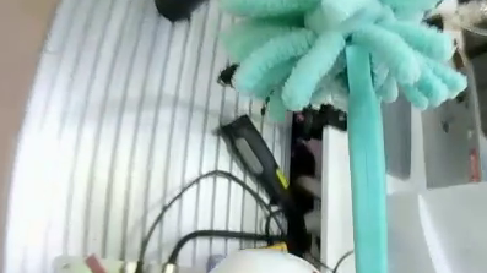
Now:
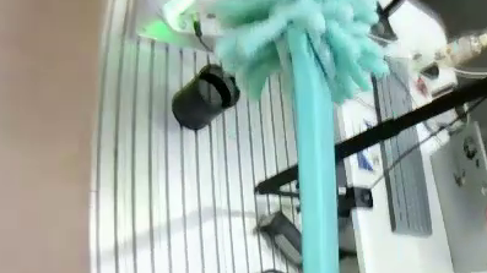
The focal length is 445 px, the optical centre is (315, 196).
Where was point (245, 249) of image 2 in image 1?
[202, 145]
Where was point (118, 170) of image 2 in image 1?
[84, 41]
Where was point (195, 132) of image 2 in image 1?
[172, 24]
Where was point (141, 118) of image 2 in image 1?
[121, 0]
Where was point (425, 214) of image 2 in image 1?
[404, 154]
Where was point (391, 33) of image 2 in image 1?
out of view
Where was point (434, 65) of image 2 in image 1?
[439, 18]
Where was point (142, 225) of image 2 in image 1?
[96, 98]
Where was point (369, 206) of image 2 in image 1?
[342, 127]
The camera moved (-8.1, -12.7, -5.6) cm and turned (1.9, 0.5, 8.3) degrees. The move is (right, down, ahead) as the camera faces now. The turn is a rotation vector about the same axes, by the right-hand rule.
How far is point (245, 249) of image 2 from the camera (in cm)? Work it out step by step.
Match in image 1: (202, 145)
Lens distortion: small
Without the rotation = (202, 145) rotated by (-1.9, -0.5, -8.3) degrees = (193, 177)
Shift in y = 177 − 249 = -72 px
Pixels from centre = 177 − 196 = -19 px
Depth = (focal length × move down − pixels from centre × move ahead) ÷ shift = (445 × (-12.7) − (-19) × (-5.6)) ÷ (-72) = (-5651.5 − 106.4) ÷ (-72) = -5757.9 ÷ (-72) = 80.0 cm
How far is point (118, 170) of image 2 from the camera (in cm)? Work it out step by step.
Match in image 1: (84, 41)
Lens distortion: too large to triangulate
Depth ≈ 66.0 cm
